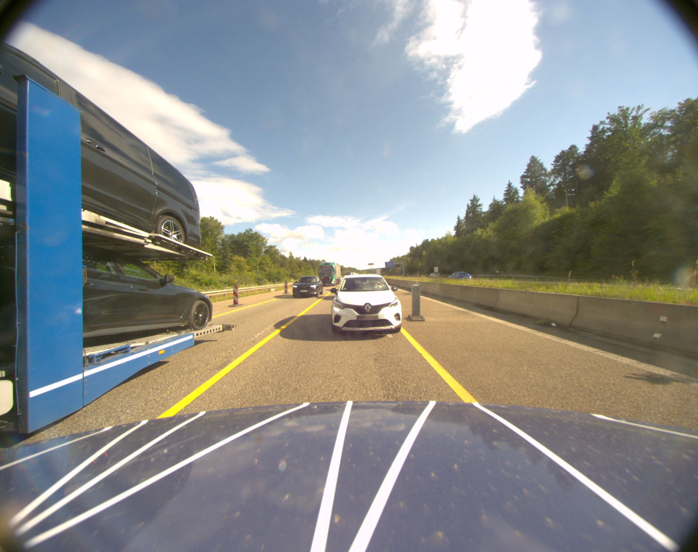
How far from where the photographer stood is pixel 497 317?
8801mm

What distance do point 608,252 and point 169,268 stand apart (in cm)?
3761

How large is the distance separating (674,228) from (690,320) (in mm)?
28452

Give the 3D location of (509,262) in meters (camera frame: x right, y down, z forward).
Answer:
(28.48, -2.94, 43.74)

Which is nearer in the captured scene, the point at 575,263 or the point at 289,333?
the point at 289,333

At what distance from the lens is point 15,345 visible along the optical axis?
2.39 m

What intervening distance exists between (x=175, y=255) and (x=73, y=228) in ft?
5.93

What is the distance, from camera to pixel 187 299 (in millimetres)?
5215

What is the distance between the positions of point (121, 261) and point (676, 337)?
10239 millimetres

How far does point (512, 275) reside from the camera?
37438mm

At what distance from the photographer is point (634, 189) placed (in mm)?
25115

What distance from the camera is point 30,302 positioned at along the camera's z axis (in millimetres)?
2329

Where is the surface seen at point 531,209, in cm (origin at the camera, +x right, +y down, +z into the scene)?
(2837, -1084, 3832)

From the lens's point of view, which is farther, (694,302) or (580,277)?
(580,277)

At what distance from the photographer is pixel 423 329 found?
24.0 ft

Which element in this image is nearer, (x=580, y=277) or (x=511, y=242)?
(x=580, y=277)

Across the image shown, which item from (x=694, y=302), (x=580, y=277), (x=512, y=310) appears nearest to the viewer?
(x=694, y=302)

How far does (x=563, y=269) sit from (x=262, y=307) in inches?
1505

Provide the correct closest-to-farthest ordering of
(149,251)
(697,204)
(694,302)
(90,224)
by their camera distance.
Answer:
(90,224), (149,251), (694,302), (697,204)

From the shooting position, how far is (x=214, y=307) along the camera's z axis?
14106 mm

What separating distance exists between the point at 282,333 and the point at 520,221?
45485 mm

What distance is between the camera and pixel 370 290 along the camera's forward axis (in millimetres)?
8055

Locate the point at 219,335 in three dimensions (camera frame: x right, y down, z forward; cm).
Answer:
(-319, 137, 597)
